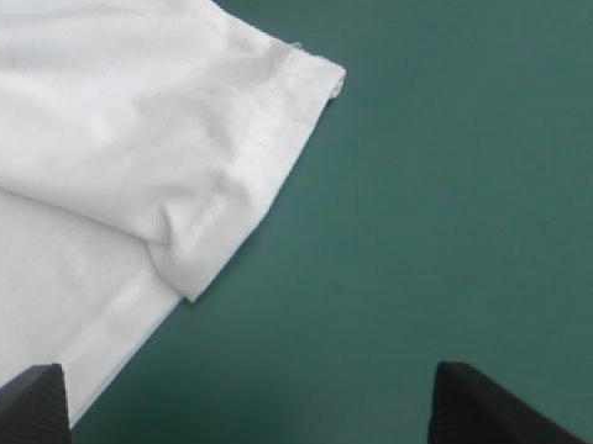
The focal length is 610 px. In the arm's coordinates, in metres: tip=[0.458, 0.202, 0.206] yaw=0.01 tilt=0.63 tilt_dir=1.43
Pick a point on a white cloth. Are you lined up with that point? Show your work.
White cloth: pixel (68, 146)
Where the gripper would land if lowered straight down: (205, 408)
Offset right in the image ≈ -0.060 m
Offset up in the image ≈ 0.102 m
Image right, in the arm's axes = (cos(yaw), sin(yaw)) = (cos(0.01), sin(0.01)) = (1.000, 0.010)
Image up, in the arm's axes = (-sin(yaw), cos(yaw)) = (-0.010, 1.000)
Move = offset right * image right + offset up * image up = -0.060 * (1.000, 0.010) + 0.102 * (-0.010, 1.000) = (-0.061, 0.101) m
New position = tip + move = (0.458, 0.202) + (-0.061, 0.101) = (0.397, 0.303) m
Length of the move = sqrt((-0.061)^2 + 0.101^2) = 0.118 m
Lined up (within 0.02 m)? 0.118 >= 0.02, so no
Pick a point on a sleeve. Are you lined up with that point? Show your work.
Sleeve: pixel (120, 102)
Where the gripper would land if lowered straight down: (205, 408)
Offset right in the image ≈ -0.040 m
Offset up in the image ≈ 0.122 m
Image right, in the arm's axes = (cos(yaw), sin(yaw)) = (cos(0.01), sin(0.01)) = (1.000, 0.010)
Image up, in the arm's axes = (-sin(yaw), cos(yaw)) = (-0.010, 1.000)
Move = offset right * image right + offset up * image up = -0.040 * (1.000, 0.010) + 0.122 * (-0.010, 1.000) = (-0.041, 0.122) m
New position = tip + move = (0.458, 0.202) + (-0.041, 0.122) = (0.417, 0.324) m
Length of the move = sqrt((-0.041)^2 + 0.122^2) = 0.129 m
Lined up (within 0.02 m)? 0.129 >= 0.02, so no
